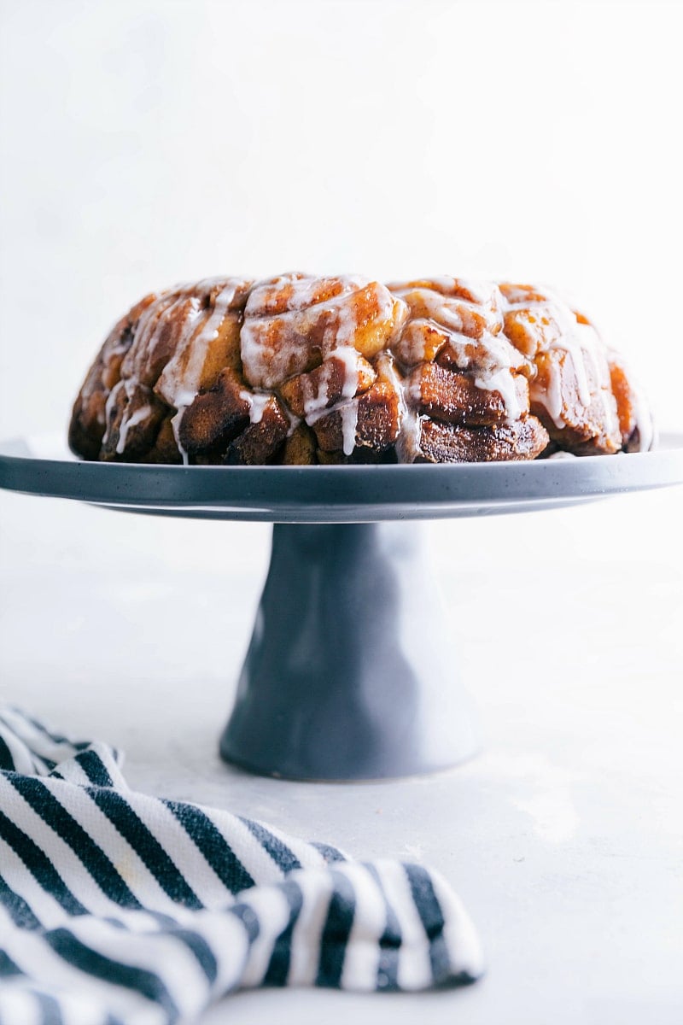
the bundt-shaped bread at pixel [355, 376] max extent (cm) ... 22.4
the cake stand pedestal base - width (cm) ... 11.4
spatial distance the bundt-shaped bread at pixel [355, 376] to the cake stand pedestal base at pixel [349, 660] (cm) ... 14.9
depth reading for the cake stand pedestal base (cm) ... 79.8
